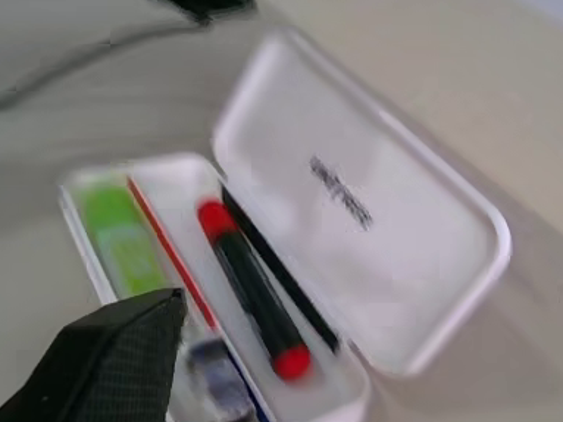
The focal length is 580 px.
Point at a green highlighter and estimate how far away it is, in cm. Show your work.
Pixel: (121, 240)
Edges: (96, 252), (146, 228)
Size in pixels = √((146 - 96)² + (252 - 228)²) = 55 px
Physical size ≈ 2.9 cm
Distance = focal length · physical size / size in pixels = 580 · 2.9 / 55 = 30.6 cm
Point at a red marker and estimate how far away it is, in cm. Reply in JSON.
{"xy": [249, 281], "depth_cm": 29.2}
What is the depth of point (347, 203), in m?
0.301
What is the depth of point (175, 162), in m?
0.358
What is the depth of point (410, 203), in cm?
27.2
